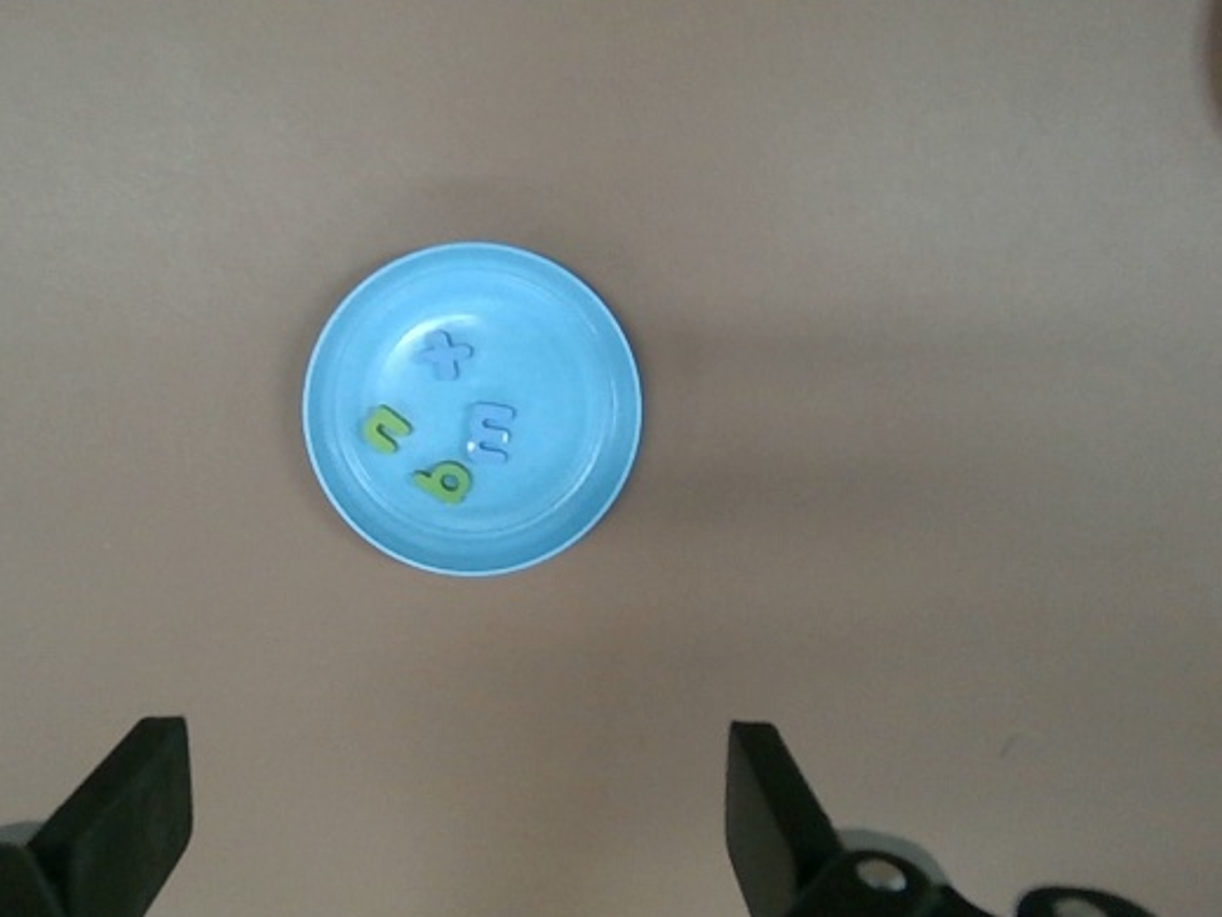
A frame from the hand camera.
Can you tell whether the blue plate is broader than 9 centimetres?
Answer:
yes
